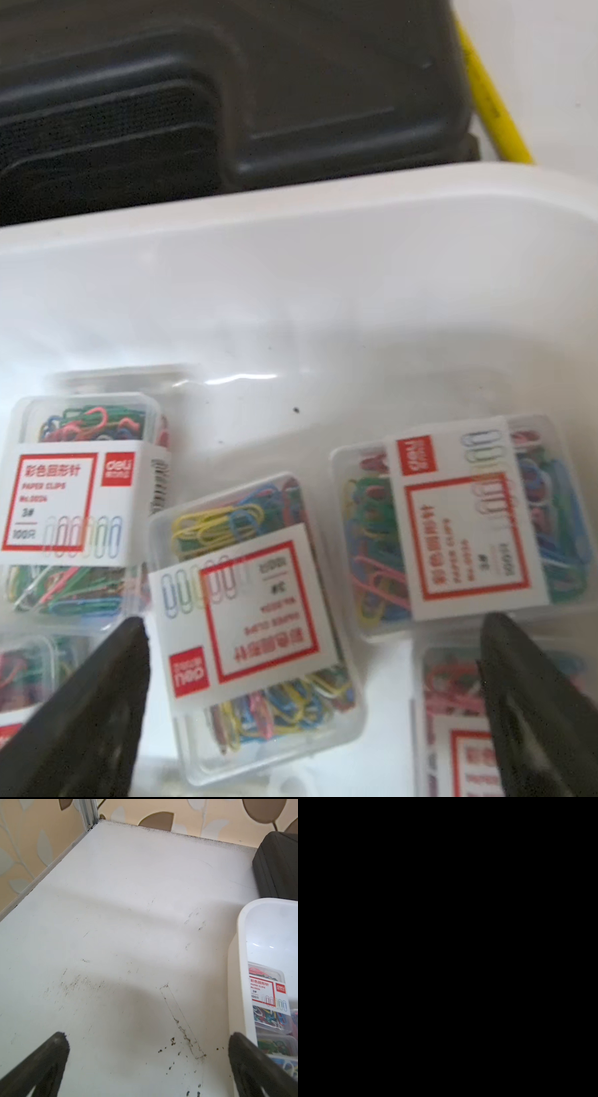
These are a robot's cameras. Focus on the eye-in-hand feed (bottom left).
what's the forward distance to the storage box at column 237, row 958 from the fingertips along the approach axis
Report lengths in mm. Measured along the approach axis, the fingertips are short of the storage box at column 237, row 958 by 86 mm.
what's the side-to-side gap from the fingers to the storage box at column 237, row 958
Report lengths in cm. Measured sideways from the fingers, the position of the storage box at column 237, row 958 is 9.1 cm to the right.
